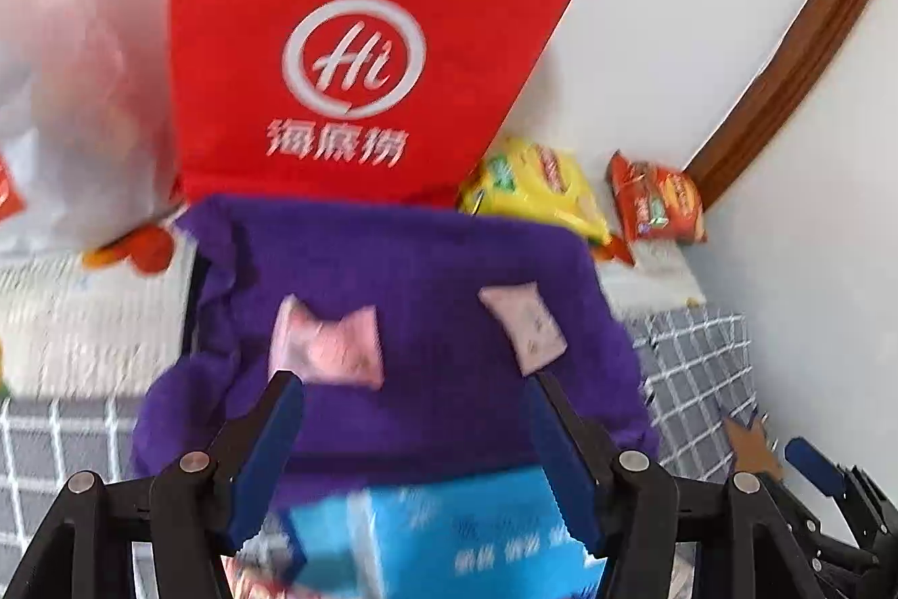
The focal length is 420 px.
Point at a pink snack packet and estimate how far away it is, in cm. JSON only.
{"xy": [336, 352], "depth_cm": 25.5}
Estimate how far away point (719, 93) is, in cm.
42.6
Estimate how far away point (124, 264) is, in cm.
26.3
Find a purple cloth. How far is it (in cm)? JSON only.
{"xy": [445, 417], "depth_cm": 26.9}
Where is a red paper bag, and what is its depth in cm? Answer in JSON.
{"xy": [362, 23], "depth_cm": 20.3}
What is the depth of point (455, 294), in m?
0.33
